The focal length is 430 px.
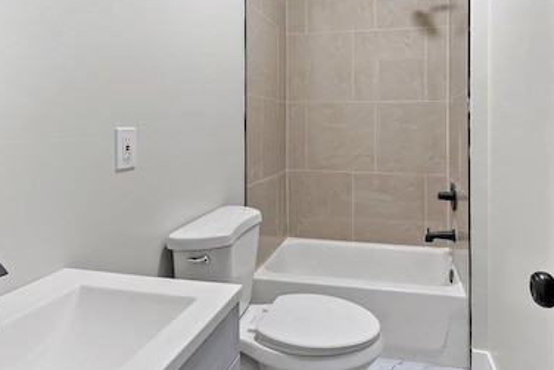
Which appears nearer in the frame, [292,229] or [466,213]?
[466,213]

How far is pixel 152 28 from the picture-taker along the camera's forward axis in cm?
133

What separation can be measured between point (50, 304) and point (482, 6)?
1859 millimetres

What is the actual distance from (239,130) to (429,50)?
1.30 m

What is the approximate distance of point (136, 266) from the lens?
4.39ft

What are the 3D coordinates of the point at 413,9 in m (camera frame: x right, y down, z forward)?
(0.83, -1.07, 2.43)

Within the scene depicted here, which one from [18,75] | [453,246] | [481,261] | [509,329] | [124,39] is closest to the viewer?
[18,75]

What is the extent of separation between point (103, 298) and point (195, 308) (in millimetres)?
221

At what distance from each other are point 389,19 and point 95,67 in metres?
1.91

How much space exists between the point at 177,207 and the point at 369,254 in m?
1.47

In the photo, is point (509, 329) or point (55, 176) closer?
point (55, 176)

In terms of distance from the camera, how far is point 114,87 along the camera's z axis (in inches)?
47.2

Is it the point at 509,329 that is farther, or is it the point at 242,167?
the point at 242,167

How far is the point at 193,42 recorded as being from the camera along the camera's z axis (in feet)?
5.13

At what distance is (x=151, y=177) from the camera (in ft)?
4.50

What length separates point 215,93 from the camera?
1.75 meters

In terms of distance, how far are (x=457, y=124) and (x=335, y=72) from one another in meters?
0.85

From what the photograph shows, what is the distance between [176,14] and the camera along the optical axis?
145cm

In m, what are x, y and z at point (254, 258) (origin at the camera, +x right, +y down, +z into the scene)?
(-0.08, 0.28, 1.75)

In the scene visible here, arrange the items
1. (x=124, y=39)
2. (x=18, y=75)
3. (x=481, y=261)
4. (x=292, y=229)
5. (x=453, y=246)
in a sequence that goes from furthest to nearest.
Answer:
(x=292, y=229) > (x=453, y=246) > (x=481, y=261) > (x=124, y=39) > (x=18, y=75)

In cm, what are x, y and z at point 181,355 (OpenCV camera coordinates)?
(-15, 27, 73)

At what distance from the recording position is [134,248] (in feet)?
4.35

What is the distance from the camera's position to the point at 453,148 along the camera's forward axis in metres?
2.36
